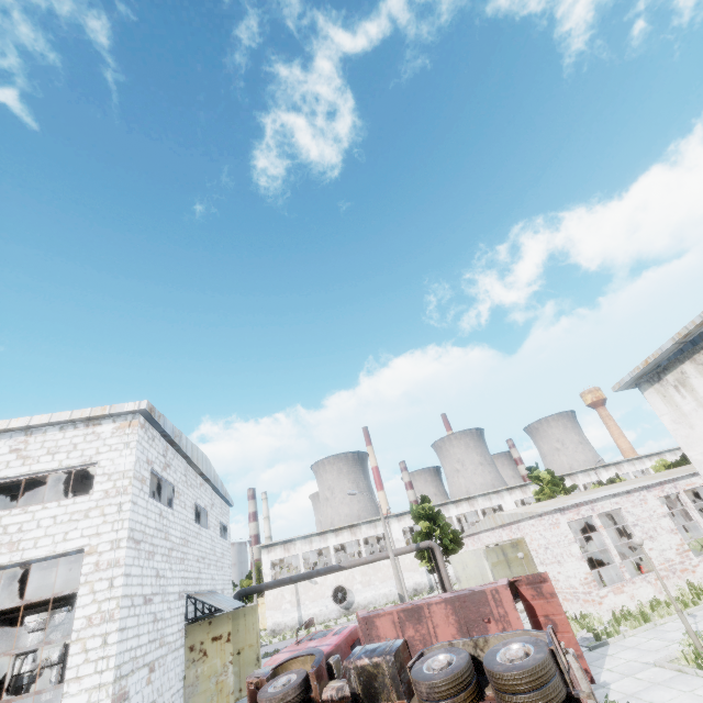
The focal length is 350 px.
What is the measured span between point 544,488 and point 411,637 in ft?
103

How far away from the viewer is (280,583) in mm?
28000

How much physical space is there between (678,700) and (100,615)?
1538 cm

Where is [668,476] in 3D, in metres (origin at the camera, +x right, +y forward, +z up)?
(20.67, 22.92, -8.13)

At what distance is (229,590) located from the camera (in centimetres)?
2392

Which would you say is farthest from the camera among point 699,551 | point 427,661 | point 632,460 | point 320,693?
point 632,460

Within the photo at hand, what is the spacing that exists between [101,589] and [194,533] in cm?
824

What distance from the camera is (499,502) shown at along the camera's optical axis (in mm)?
52562

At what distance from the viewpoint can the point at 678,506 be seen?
23.6 m

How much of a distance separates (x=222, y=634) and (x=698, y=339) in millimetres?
21669

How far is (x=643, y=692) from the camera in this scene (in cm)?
995

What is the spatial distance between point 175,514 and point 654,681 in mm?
17328

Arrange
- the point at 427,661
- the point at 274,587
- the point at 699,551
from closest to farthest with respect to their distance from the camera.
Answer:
1. the point at 427,661
2. the point at 699,551
3. the point at 274,587

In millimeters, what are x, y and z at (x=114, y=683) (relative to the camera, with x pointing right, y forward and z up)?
(-5993, 8898, -8412)

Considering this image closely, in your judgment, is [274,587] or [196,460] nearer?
[196,460]

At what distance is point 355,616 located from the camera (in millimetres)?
42000

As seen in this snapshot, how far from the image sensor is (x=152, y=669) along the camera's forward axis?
11055 mm

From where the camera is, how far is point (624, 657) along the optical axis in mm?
12453

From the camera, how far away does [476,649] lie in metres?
7.63

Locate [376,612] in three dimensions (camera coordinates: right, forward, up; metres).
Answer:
(0.96, 13.60, -10.09)

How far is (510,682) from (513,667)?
0.24 meters

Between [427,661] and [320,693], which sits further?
[320,693]

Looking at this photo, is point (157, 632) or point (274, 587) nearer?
point (157, 632)
